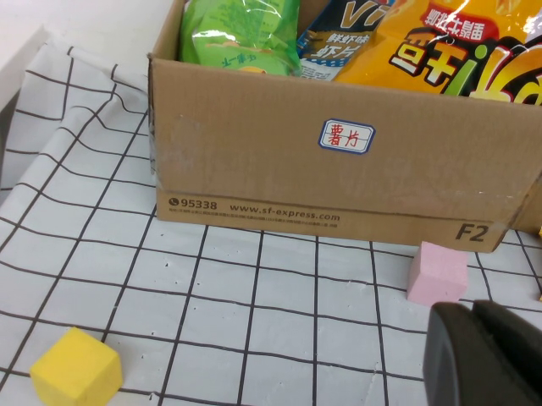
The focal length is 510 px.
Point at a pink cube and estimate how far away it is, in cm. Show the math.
Pixel: (437, 271)
Edge pixels: (410, 269), (467, 284)
Size in pixels = √((467 − 410)² + (284 − 269)²) = 59 px
True size ≈ 4.7 cm
Depth = focal length × true size / size in pixels = 510 × 4.7 / 59 = 40.6 cm
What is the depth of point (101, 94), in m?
0.58
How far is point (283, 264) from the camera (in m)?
0.44
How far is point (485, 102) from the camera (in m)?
0.37
